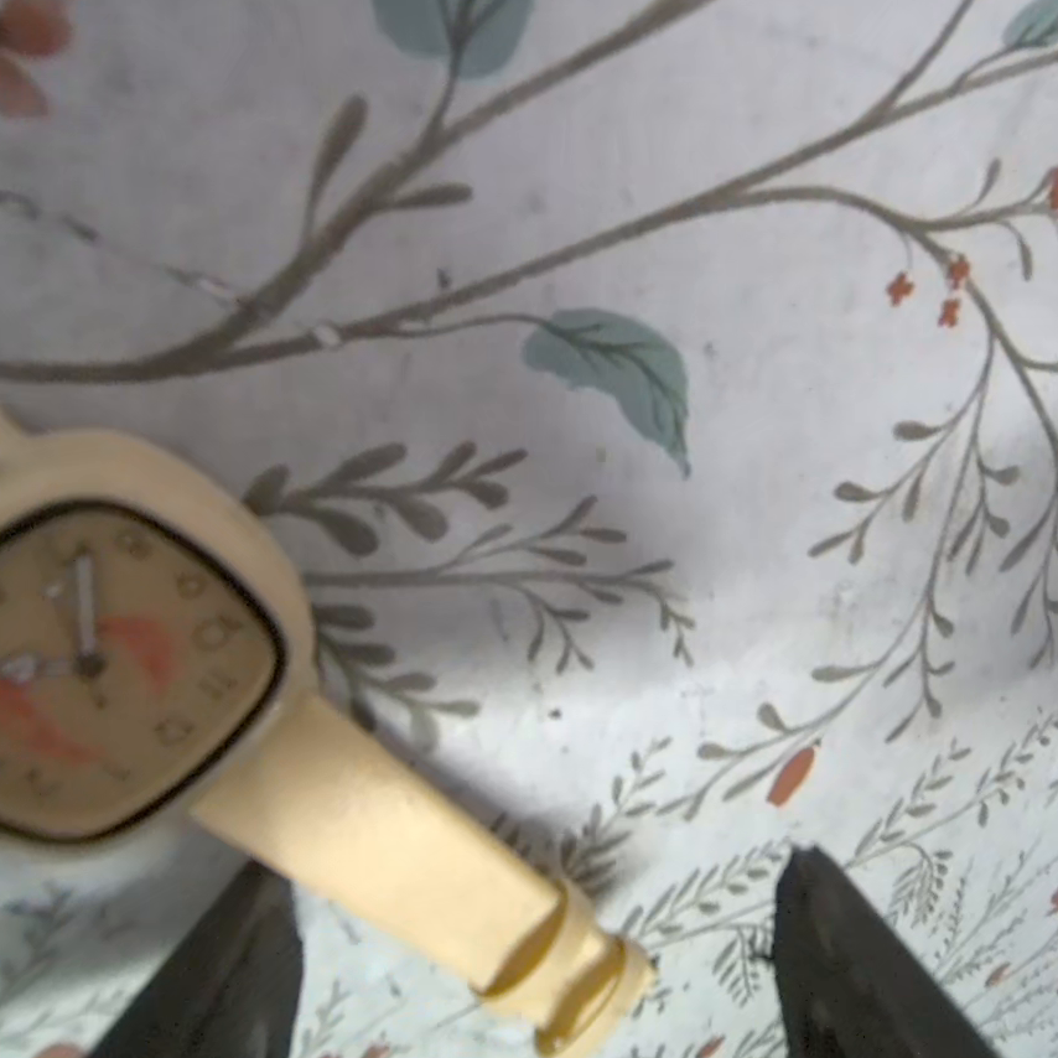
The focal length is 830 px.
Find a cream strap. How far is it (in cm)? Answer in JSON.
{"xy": [314, 800], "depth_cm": 8.6}
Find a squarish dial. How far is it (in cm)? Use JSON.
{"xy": [74, 672], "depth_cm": 7.0}
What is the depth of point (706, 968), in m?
0.14
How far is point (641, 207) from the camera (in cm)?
8.0
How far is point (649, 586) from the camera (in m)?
0.10
